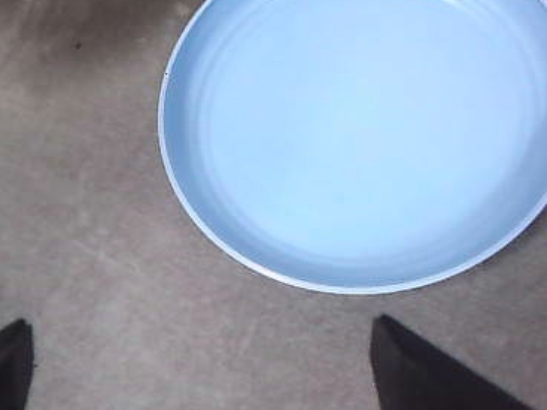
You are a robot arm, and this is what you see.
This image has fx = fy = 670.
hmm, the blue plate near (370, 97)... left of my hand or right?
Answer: Right
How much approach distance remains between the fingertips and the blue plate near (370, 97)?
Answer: 23.4 cm
